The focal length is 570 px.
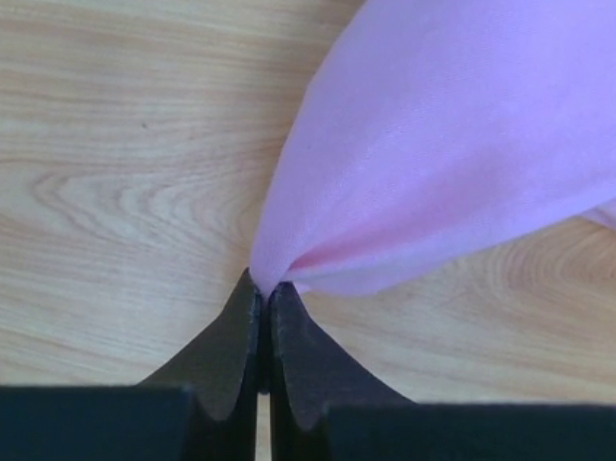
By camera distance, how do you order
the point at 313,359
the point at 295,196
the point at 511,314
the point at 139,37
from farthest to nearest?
the point at 511,314 → the point at 139,37 → the point at 295,196 → the point at 313,359

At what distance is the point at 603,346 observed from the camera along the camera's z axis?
0.744ft

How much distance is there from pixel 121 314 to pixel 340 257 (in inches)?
3.63

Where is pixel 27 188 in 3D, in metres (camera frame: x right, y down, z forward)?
(-0.102, -0.015, 0.200)

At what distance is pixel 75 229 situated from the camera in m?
0.204

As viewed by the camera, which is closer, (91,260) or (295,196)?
(295,196)

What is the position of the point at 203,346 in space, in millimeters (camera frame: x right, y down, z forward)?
(-18, 20, 97)

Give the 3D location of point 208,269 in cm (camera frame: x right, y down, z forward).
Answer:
(-3.7, 1.4, 21.0)

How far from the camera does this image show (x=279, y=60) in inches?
7.97

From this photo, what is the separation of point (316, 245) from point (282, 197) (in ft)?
0.053

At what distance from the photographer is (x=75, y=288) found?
0.206 m

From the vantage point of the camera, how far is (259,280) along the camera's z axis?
14.0 cm

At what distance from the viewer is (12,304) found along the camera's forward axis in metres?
0.205

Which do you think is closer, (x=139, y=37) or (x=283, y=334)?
(x=283, y=334)

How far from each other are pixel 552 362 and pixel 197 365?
17.9 cm

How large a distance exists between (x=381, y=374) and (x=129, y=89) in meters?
0.141

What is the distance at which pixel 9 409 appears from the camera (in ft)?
0.106

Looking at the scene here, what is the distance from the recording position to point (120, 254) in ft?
0.677

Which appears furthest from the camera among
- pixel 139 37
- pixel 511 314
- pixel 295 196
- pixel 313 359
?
pixel 511 314

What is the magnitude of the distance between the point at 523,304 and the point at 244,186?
0.115 meters

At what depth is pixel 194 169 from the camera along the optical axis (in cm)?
20.5

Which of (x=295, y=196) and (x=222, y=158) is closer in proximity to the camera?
(x=295, y=196)

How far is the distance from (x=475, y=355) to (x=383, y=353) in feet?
0.116
